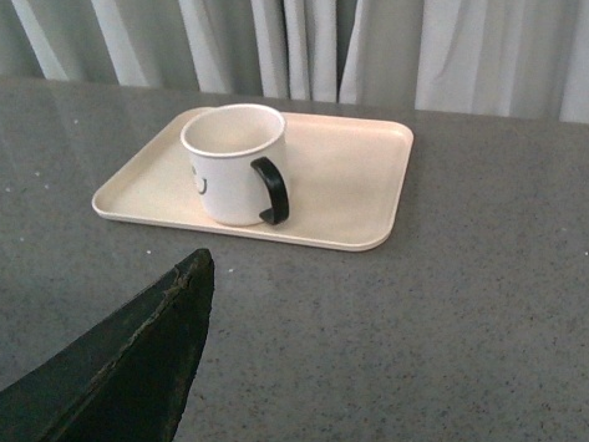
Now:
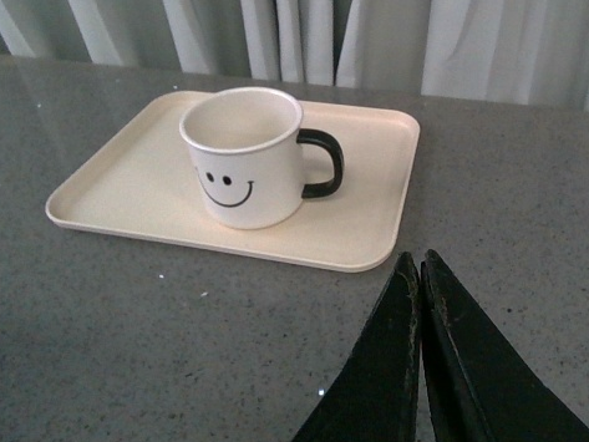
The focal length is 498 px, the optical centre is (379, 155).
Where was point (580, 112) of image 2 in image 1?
[555, 122]
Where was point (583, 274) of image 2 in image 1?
[552, 251]
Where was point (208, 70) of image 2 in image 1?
[224, 90]
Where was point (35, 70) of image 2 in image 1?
[68, 91]
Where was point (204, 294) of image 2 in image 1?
[231, 270]
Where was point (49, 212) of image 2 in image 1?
[95, 206]
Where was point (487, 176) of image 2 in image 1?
[472, 175]
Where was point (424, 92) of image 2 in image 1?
[417, 107]
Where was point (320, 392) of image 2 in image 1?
[331, 343]
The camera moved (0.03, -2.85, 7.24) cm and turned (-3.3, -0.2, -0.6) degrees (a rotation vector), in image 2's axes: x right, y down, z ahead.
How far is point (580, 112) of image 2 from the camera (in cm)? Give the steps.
Match in image 1: (555, 122)
Lens distortion: small
Corrected for the turn = (555, 122) rotated by (3.3, 0.2, 0.6) degrees = (558, 95)
Shift in x = 558 - 580 = -22 px
Pixels from centre = 558 - 379 = 179 px
Depth = (focal length * move right - pixels from centre * move ahead) / shift = (498 * 0.03 - 179 * 7.24) / (-22) = (14.94 - 1295.96) / (-22) = -1281.02 / (-22) = 58.2 cm
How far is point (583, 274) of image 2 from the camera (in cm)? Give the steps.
Match in image 1: (552, 251)
Lens distortion: small
Corrected for the turn = (552, 251) rotated by (3.3, 0.2, 0.6) degrees = (551, 223)
Shift in y = 223 - 274 = -51 px
Pixels from centre = 223 - 155 = 68 px
Depth = (focal length * move down - pixels from centre * move ahead) / shift = (498 * (-2.85) - 68 * 7.24) / (-51) = (-1419.3 - 492.32) / (-51) = -1911.62 / (-51) = 37.5 cm
